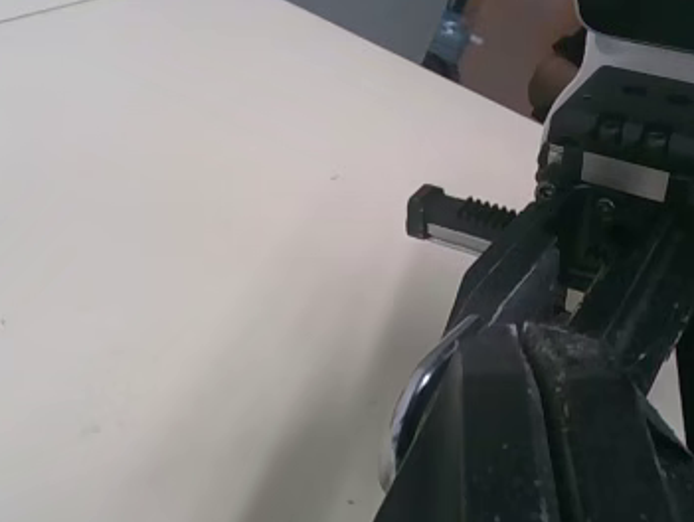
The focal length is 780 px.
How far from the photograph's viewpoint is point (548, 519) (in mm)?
60

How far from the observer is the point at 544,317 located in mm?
146

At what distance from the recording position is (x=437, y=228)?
7.17 inches

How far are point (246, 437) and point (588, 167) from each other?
0.14 meters

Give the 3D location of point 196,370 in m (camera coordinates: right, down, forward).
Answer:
(-0.046, 0.034, 0.252)

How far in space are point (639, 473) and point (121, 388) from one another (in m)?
0.20

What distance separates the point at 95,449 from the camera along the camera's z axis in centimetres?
21.8

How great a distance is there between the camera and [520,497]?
2.42 inches

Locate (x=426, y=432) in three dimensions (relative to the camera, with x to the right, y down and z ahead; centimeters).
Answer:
(0.8, 1.6, 7.4)

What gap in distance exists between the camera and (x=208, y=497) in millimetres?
218

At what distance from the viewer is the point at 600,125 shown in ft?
0.48

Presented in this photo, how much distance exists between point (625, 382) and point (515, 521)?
2.1 cm

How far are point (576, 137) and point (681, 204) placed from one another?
0.079ft

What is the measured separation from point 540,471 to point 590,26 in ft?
0.37

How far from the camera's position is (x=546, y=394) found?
0.07 metres

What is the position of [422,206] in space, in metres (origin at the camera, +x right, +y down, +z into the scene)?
(0.018, -0.013, 0.184)

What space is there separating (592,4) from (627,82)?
0.055 ft

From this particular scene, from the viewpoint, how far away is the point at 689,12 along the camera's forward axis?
13.4cm
